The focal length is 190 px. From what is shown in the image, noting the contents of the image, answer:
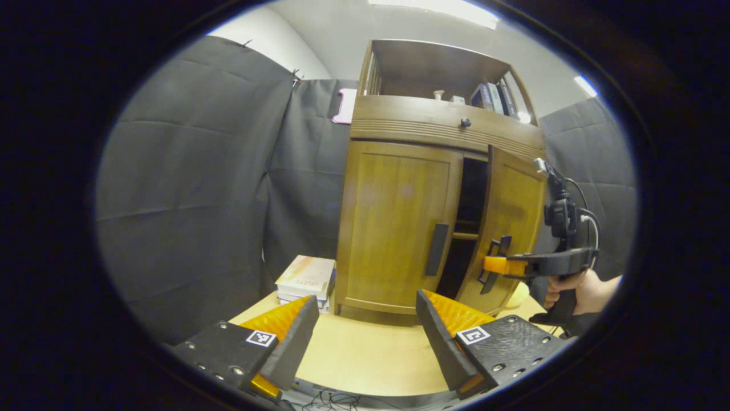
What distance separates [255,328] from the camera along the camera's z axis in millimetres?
64

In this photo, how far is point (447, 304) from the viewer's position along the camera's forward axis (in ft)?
0.315

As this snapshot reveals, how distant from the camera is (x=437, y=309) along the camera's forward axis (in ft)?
0.301

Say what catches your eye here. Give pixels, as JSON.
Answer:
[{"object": "table", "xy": [365, 360]}]

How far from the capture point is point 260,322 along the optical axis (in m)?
0.071

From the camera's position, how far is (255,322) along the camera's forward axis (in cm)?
7.0

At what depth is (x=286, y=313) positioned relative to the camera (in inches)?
3.52
